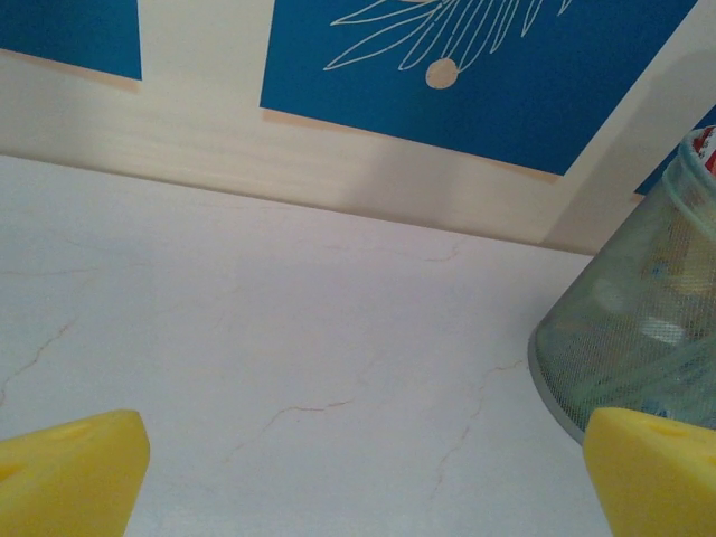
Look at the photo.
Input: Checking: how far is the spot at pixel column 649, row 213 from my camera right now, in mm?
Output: 356 millimeters
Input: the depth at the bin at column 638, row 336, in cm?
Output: 37.2 centimeters
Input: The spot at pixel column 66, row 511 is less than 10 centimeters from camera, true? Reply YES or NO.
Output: YES
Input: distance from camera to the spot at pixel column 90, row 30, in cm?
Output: 42.5 centimeters
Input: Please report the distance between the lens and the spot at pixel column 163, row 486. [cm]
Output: 33.5 centimeters
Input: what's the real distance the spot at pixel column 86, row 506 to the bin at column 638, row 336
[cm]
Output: 41.2 centimeters
